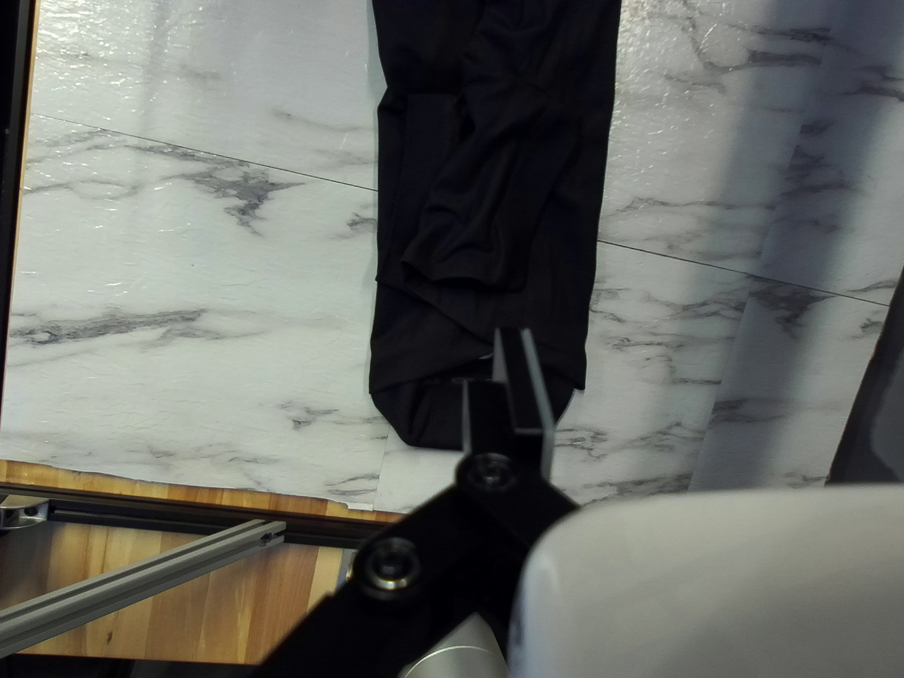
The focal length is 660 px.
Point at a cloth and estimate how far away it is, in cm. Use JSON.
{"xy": [500, 64], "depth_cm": 48.5}
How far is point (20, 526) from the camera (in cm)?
52.1
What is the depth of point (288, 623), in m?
0.616
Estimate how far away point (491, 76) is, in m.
0.489
